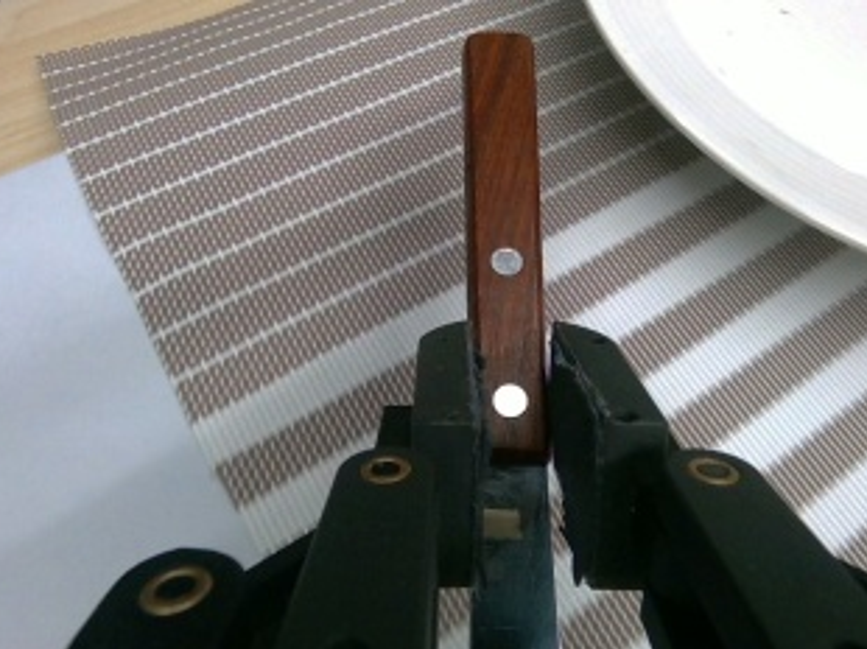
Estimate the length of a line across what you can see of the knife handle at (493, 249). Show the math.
True size ≈ 1.1 cm
Endpoints: (469, 250), (538, 248)
Size in the image = √((538 - 469)² + (250 - 248)²) = 69 px
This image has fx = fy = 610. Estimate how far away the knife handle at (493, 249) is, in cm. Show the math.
Distance = focal length × true size / size in the image = 610 × 1.1 / 69 = 9.7 cm
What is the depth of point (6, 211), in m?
0.157
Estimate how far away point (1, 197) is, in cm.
15.9
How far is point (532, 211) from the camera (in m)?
0.097
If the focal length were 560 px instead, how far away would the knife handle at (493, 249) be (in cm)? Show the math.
Distance = focal length × true size / size in the image = 560 × 1.1 / 69 = 8.9 cm
